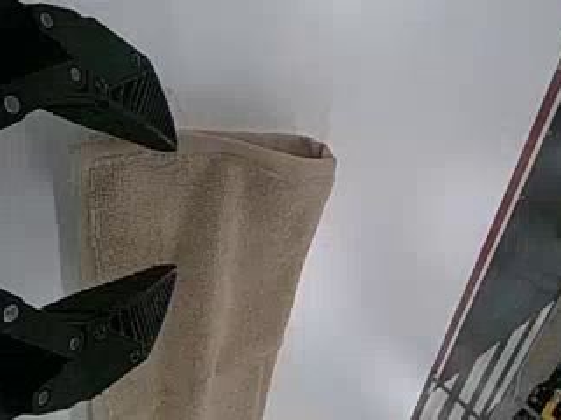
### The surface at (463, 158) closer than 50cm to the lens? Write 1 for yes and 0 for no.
1

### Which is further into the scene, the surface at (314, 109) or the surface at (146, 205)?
the surface at (314, 109)

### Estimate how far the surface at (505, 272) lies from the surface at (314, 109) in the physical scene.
roughly 391.5cm

